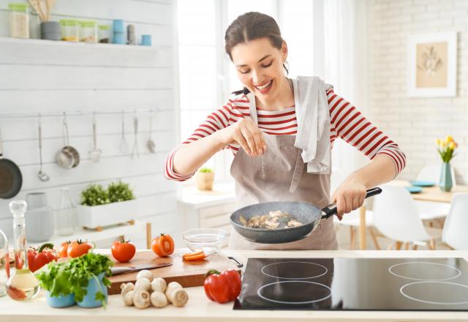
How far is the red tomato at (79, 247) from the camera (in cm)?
188.8
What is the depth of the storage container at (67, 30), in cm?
353.1
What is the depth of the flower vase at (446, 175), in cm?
436.7
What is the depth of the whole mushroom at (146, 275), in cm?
167.1
